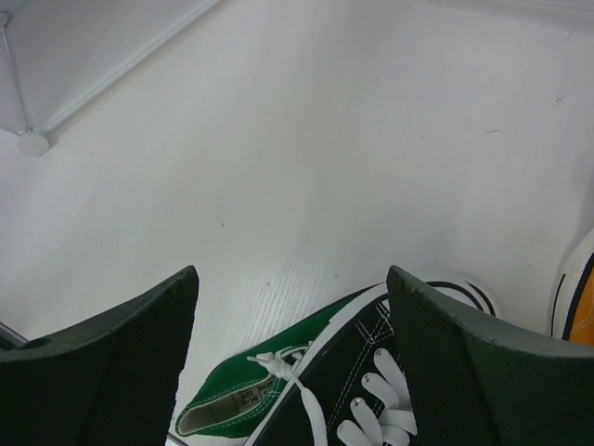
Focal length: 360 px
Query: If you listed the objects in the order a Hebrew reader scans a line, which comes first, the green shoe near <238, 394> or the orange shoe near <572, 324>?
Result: The orange shoe.
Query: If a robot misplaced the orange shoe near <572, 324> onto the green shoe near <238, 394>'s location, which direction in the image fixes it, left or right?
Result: Right.
